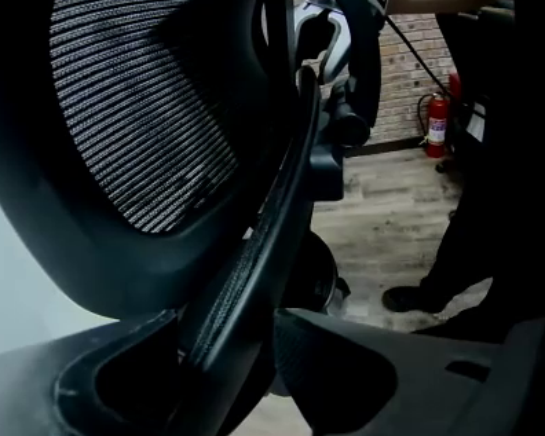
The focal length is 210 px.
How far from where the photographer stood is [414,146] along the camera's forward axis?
1.47m

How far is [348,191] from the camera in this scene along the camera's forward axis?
1470 millimetres

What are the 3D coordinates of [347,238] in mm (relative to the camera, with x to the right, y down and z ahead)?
(457, 125, 1273)

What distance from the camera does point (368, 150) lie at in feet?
5.18

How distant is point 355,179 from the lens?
1.51 meters

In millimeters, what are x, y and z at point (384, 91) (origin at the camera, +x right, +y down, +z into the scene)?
(769, -809, 1209)

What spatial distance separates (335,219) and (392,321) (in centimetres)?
68.9

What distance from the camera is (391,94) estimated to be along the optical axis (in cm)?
121.3

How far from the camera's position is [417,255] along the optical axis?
3.473 feet

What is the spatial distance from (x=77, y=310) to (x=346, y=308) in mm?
1183

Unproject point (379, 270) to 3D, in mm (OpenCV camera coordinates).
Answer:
(581, 279, 1096)

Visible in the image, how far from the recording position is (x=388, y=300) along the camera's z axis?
0.99 meters

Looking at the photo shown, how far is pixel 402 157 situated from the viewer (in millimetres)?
1466

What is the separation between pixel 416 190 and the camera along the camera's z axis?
50.33 inches

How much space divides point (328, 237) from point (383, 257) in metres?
0.35

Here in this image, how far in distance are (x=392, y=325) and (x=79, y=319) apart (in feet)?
4.25
